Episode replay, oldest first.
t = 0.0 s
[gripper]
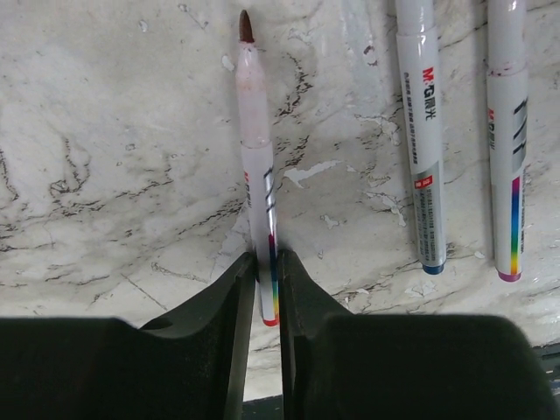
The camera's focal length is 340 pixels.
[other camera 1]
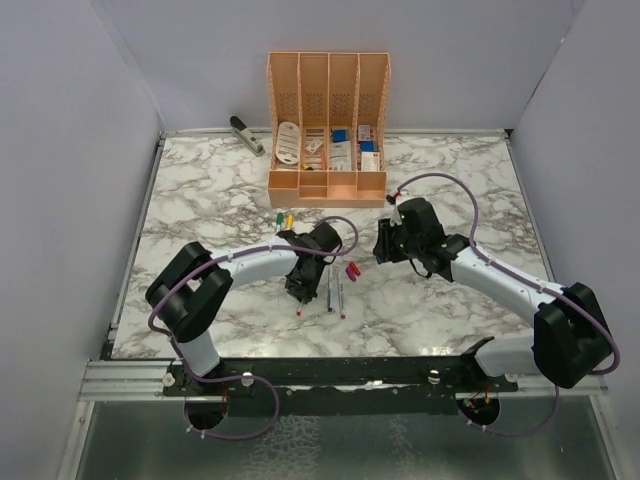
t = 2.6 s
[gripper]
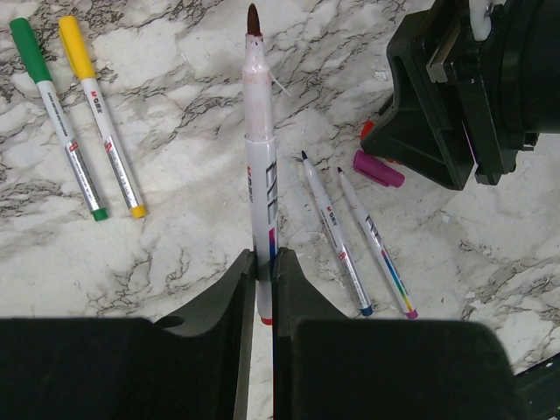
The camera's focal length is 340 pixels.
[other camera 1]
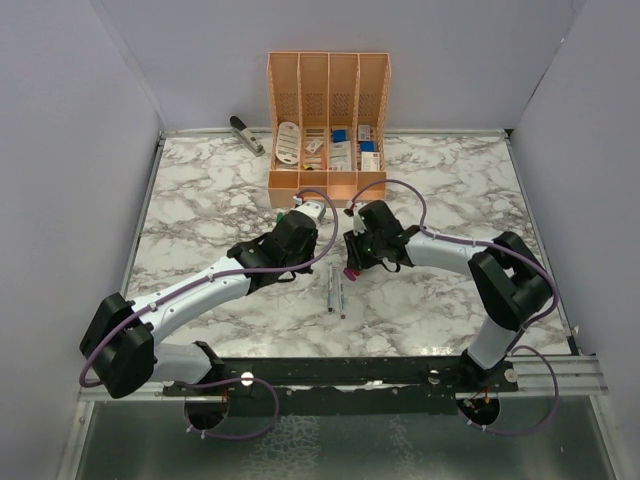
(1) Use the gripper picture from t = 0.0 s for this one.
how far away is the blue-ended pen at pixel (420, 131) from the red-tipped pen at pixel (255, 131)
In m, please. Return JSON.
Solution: {"answer_m": 0.050}
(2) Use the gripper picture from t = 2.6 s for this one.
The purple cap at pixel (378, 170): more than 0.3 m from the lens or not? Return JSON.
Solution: {"answer": false}
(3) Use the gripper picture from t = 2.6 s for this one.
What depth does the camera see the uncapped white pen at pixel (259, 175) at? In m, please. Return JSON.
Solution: {"answer_m": 0.115}
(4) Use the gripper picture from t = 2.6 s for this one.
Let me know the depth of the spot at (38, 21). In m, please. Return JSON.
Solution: {"answer_m": 0.233}
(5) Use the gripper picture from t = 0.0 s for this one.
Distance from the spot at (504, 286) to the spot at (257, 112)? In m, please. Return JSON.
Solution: {"answer_m": 0.151}
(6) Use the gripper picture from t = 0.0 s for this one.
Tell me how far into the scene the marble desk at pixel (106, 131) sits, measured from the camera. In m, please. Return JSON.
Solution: {"answer_m": 0.109}
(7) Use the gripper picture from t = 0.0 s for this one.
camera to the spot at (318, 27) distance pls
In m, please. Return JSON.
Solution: {"answer_m": 0.091}
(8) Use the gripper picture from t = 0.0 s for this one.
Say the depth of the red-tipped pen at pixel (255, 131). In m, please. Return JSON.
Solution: {"answer_m": 0.106}
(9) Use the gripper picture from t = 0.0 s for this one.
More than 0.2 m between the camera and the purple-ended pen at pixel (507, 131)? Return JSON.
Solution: {"answer": false}
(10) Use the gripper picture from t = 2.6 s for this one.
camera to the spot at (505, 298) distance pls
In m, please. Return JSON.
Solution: {"answer_m": 0.283}
